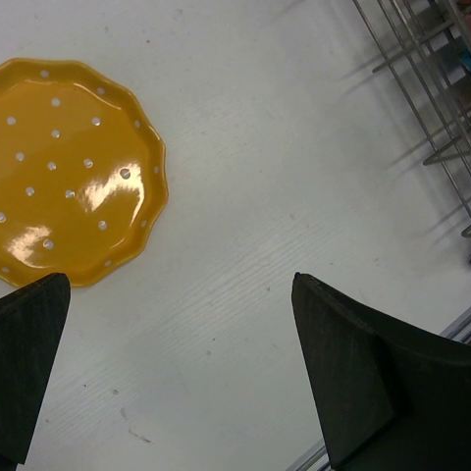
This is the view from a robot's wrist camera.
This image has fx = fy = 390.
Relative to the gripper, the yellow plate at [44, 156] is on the left.
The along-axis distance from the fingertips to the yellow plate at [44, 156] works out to 18.0cm.
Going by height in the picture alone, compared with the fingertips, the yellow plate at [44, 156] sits higher.
